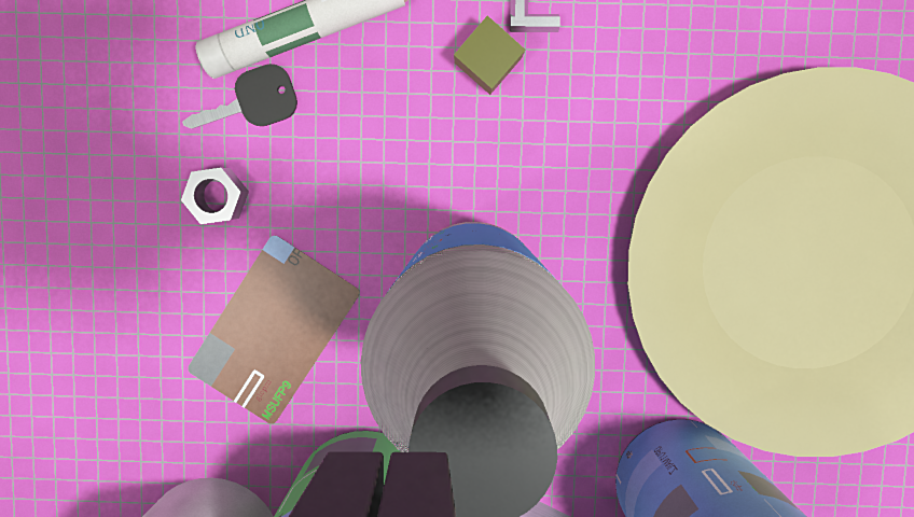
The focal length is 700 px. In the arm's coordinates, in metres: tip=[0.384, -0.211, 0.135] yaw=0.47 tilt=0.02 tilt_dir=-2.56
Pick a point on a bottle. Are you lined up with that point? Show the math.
Bottle: at (480, 403)
Spot straight below the gripper: (414, 387)
Gap right in the picture ≈ 0.015 m
Gap up in the picture ≈ 0.006 m (measured in the arm's xy plane; from this camera angle, the point appears below the landing spot)
Picture right, in the arm's axes = (cos(yaw), sin(yaw)) = (cos(0.47), sin(0.47)) = (0.892, 0.453)
Picture up, in the arm's axes = (-sin(yaw), cos(yaw)) = (-0.453, 0.892)
Move = gap right · picture right + gap up · picture up = 0.015 · (0.892, 0.453) + 0.006 · (-0.453, 0.892) = (0.011, 0.012) m
Goal = tip + move = (0.384, -0.211) + (0.011, 0.012) = (0.395, -0.199) m
Distance to move = √(0.011² + 0.012²) = 0.016 m
Lined up (within 0.02 m)? 0.016 < 0.02, so yes
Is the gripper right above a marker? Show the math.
Marker: at (285, 31)
Spot straight below the gripper: (414, 387)
Gap right in the picture ≈ -0.074 m
Gap up in the picture ≈ 0.119 m
Picture right, in the arm's axes = (cos(yaw), sin(yaw)) = (cos(0.47), sin(0.47)) = (0.892, 0.453)
Picture up, in the arm's axes = (-sin(yaw), cos(yaw)) = (-0.453, 0.892)
Move = gap right · picture right + gap up · picture up = -0.074 · (0.892, 0.453) + 0.119 · (-0.453, 0.892) = (-0.120, 0.073) m
Goal = tip + move = (0.384, -0.211) + (-0.120, 0.073) = (0.264, -0.138) m
Distance to move = √((-0.120)² + 0.073²) = 0.140 m
Lined up (within 0.02 m)? 0.140 ≥ 0.02, so no
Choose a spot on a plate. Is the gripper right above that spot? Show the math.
Plate: at (787, 264)
Spot straight below the gripper: (414, 387)
Gap right in the picture ≈ 0.173 m
Gap up in the picture ≈ 0.010 m
Picture right, in the arm's axes = (cos(yaw), sin(yaw)) = (cos(0.47), sin(0.47)) = (0.892, 0.453)
Picture up, in the arm's axes = (-sin(yaw), cos(yaw)) = (-0.453, 0.892)
Move = gap right · picture right + gap up · picture up = 0.173 · (0.892, 0.453) + 0.010 · (-0.453, 0.892) = (0.150, 0.087) m
Goal = tip + move = (0.384, -0.211) + (0.150, 0.087) = (0.534, -0.124) m
Distance to move = √(0.150² + 0.087²) = 0.173 m
Lined up (within 0.02 m)? 0.173 ≥ 0.02, so no
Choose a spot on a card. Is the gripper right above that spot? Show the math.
Card: at (273, 330)
Spot straight below the gripper: (414, 387)
Gap right in the picture ≈ -0.087 m
Gap up in the picture ≈ -0.028 m (measured in the arm's xy plane; from this camera angle, the point appears above the landing spot)
Picture right, in the arm's axes = (cos(yaw), sin(yaw)) = (cos(0.47), sin(0.47)) = (0.892, 0.453)
Picture up, in the arm's axes = (-sin(yaw), cos(yaw)) = (-0.453, 0.892)
Move = gap right · picture right + gap up · picture up = -0.087 · (0.892, 0.453) + (-0.028) · (-0.453, 0.892) = (-0.065, -0.064) m
Goal = tip + move = (0.384, -0.211) + (-0.065, -0.064) = (0.319, -0.275) m
Distance to move = √((-0.065)² + (-0.064)²) = 0.091 m
Lined up (within 0.02 m)? 0.091 ≥ 0.02, so no
